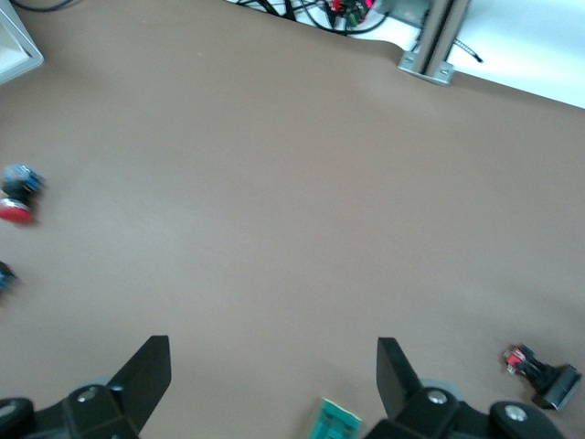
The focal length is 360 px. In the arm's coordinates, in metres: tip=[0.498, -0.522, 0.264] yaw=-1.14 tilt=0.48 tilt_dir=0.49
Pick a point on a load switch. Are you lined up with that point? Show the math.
Load switch: pixel (338, 422)
Spot straight below the gripper: (296, 363)
Offset right in the image ≈ 0.046 m
Offset up in the image ≈ -0.063 m
Image right, in the arm's axes = (cos(yaw), sin(yaw)) = (cos(-1.14), sin(-1.14)) = (0.418, -0.909)
Image up, in the arm's axes = (-sin(yaw), cos(yaw)) = (0.909, 0.418)
Move = offset right · image right + offset up · image up = 0.046 · (0.418, -0.909) + (-0.063) · (0.909, 0.418) = (-0.038, -0.068) m
Target = tip + move = (0.498, -0.522) + (-0.038, -0.068) = (0.460, -0.590) m
Length of the move = √((-0.038)² + (-0.068)²) = 0.078 m
Lined up (within 0.02 m)? 0.078 ≥ 0.02, so no
